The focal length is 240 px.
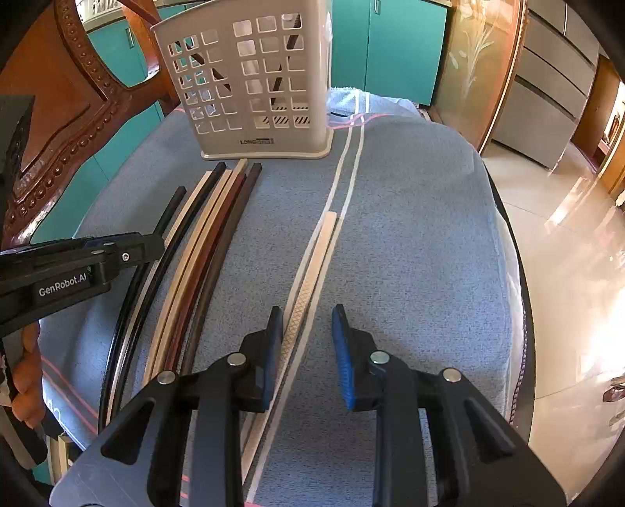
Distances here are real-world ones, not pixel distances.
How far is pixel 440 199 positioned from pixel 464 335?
99 millimetres

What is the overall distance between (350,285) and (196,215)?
0.128 meters

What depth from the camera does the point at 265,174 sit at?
0.193 m

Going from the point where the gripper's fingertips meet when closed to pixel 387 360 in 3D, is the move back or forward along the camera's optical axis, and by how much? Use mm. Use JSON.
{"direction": "back", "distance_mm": 54}

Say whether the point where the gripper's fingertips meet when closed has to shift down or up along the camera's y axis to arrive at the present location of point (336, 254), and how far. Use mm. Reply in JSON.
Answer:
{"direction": "up", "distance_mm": 36}

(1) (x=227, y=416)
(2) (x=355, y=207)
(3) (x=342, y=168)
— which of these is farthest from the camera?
(3) (x=342, y=168)

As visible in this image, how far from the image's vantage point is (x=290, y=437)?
0.299 feet

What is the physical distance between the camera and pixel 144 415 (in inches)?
1.93

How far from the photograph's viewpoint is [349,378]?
0.073 metres

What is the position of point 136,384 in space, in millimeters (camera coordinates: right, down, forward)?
(-106, 80, 102)

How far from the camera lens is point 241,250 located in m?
0.152

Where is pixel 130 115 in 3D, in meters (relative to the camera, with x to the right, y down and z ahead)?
(-0.206, -0.160, 0.184)

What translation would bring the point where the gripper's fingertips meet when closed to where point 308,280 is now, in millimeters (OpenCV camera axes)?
(-2, -21, 9)

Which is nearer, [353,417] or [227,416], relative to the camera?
[227,416]

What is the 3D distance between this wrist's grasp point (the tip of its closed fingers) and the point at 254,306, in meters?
0.033

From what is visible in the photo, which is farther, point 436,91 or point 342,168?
point 436,91

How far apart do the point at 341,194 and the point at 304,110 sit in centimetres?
7.5

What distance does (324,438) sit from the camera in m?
0.091

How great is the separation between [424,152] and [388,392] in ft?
0.618

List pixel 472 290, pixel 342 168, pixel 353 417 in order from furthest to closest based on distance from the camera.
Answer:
pixel 342 168
pixel 472 290
pixel 353 417

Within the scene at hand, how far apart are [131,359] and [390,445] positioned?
150mm

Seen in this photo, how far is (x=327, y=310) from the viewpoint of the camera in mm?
128

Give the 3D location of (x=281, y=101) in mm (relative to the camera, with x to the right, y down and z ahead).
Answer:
(-21, -118, 159)

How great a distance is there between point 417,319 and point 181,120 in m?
0.313

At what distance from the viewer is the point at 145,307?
127 millimetres

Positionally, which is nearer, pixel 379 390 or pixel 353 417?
pixel 379 390

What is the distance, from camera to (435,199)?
0.516 feet
